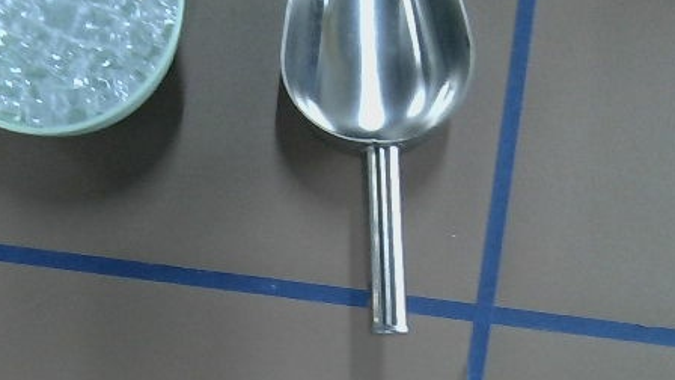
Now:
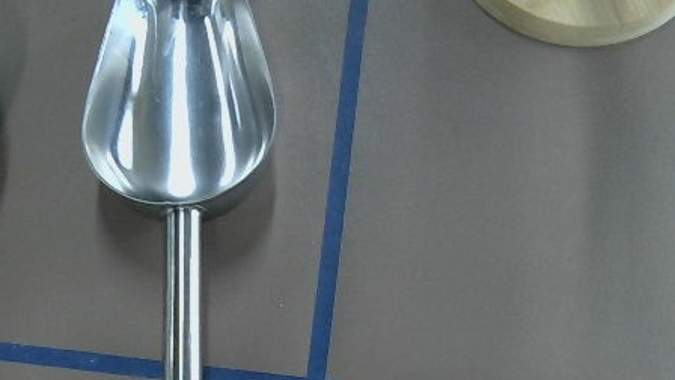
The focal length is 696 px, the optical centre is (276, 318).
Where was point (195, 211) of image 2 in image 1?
[394, 148]
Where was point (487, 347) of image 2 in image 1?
[645, 278]
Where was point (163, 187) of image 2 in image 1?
[355, 123]
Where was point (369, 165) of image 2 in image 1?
[541, 98]
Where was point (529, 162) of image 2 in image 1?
out of view
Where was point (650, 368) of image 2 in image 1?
out of view
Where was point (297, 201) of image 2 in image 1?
[469, 134]
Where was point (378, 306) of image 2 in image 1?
[545, 238]
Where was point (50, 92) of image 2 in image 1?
[223, 17]
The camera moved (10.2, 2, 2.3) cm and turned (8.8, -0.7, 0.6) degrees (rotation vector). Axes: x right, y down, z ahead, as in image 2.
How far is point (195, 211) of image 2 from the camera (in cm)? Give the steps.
Match in image 1: (394, 148)
Lens distortion: small
With the camera's turn undone = (394, 148) rotated by (-8.8, 0.7, -0.6) degrees = (399, 257)
Shift in x = 399 − 195 = 204 px
Pixels from centre = 399 − 276 = 123 px
Depth = (focal length × move right − pixels from centre × move ahead) ÷ shift = (696 × 10.2 − 123 × 2.3) ÷ 204 = (7099.2 − 282.9) ÷ 204 = 6816.3 ÷ 204 = 33.4 cm
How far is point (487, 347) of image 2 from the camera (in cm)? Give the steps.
Match in image 1: (645, 278)
Lens distortion: small
With the camera's turn undone = (645, 278) rotated by (-8.8, 0.7, -0.6) degrees = (657, 381)
Shift in x = 657 − 487 = 170 px
Pixels from centre = 657 − 276 = 381 px
Depth = (focal length × move right − pixels from centre × move ahead) ÷ shift = (696 × 10.2 − 381 × 2.3) ÷ 170 = (7099.2 − 876.3) ÷ 170 = 6222.9 ÷ 170 = 36.6 cm
